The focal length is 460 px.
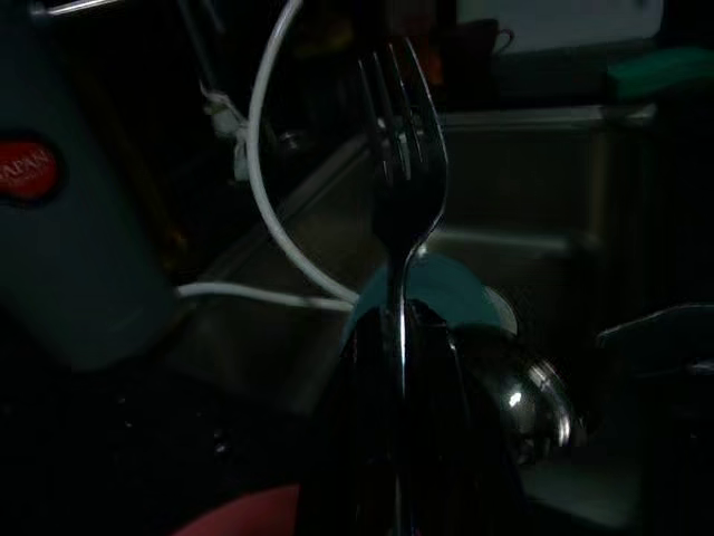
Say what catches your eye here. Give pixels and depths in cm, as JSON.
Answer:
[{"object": "fork", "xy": [403, 189], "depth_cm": 11.6}]

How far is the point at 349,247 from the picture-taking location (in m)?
0.580

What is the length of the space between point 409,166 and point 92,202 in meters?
0.291

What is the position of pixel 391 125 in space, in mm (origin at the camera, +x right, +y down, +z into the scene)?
(8, -39, 124)

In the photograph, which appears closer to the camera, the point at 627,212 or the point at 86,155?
the point at 86,155

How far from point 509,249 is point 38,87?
0.550 meters

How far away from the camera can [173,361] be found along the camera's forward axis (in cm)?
40.0

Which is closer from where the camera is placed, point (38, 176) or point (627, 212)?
point (38, 176)

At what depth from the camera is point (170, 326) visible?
0.394m

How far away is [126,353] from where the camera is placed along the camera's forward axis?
14.18 inches

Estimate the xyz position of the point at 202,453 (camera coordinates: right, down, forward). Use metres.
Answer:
(-0.096, 0.112, 0.268)

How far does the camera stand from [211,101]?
0.507m

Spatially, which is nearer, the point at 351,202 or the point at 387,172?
the point at 387,172

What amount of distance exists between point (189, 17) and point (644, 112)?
0.514 metres

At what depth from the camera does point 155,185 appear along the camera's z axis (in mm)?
430

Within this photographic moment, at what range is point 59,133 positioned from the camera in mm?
297

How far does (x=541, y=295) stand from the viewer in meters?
0.549

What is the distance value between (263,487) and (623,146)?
21.18 inches
